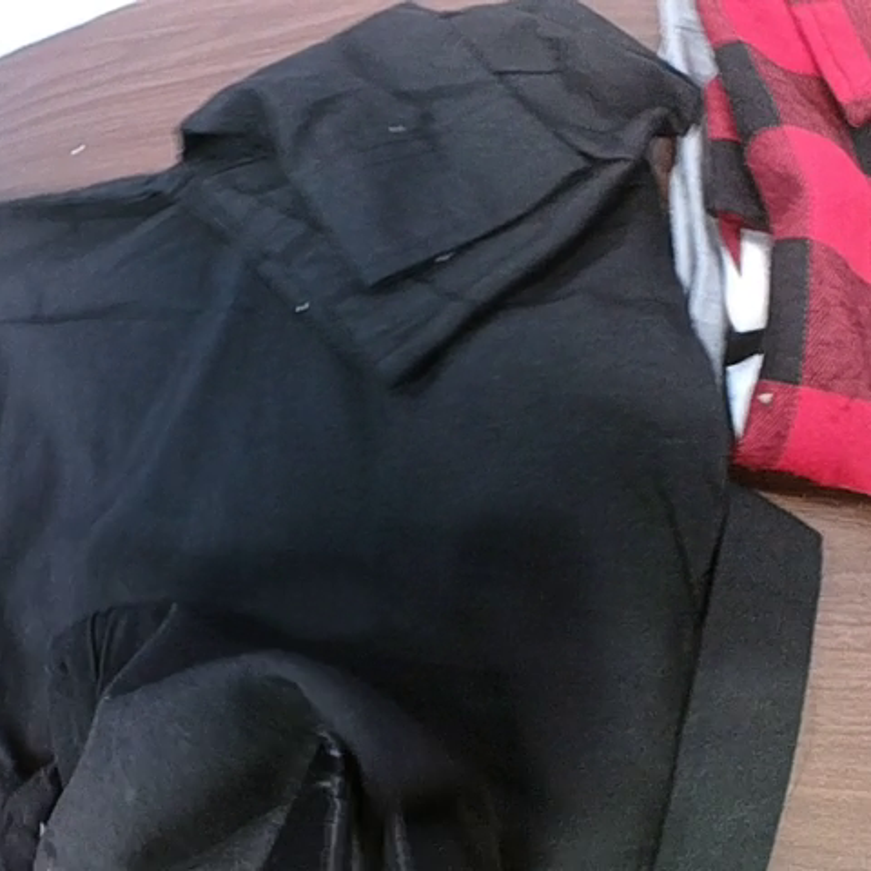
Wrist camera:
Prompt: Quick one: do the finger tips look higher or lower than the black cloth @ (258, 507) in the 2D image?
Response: The finger tips are lower in the 2D image.

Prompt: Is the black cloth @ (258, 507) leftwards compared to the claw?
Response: Yes.

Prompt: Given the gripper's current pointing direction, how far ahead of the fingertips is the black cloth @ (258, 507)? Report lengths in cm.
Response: 11.5 cm ahead.

